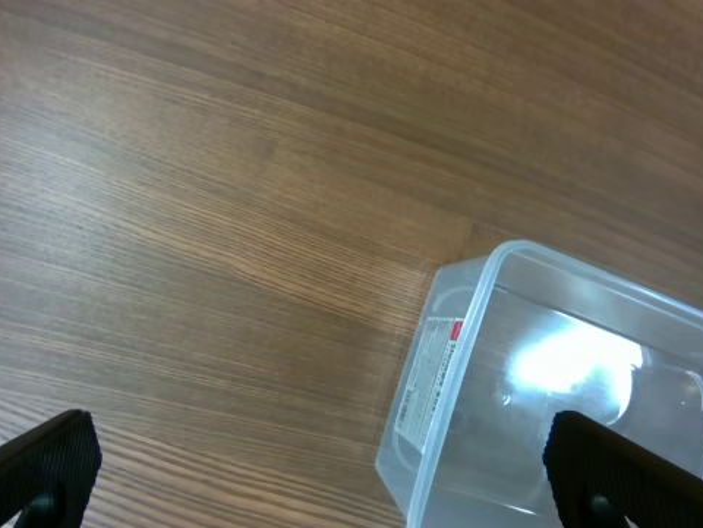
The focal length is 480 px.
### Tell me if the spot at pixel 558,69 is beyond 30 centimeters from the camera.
yes

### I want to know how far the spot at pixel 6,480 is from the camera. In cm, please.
about 6.6 centimeters

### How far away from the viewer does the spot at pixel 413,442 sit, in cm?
about 28.5 centimeters

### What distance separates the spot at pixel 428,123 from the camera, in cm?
about 37.5 centimeters

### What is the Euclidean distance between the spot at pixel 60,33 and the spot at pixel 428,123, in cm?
about 26.9 centimeters

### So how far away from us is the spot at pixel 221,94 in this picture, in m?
about 0.336 meters

